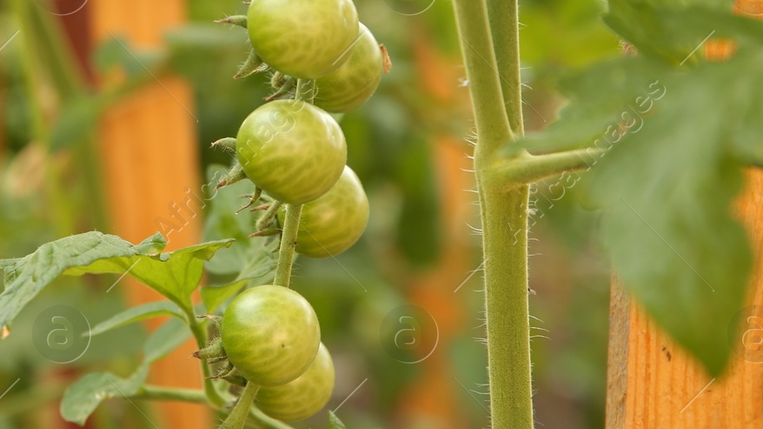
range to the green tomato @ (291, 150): 14 inches
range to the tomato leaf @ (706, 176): 11 inches
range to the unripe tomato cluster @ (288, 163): 14 inches
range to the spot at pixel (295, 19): 13 inches
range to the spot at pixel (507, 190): 15 inches
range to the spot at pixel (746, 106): 11 inches
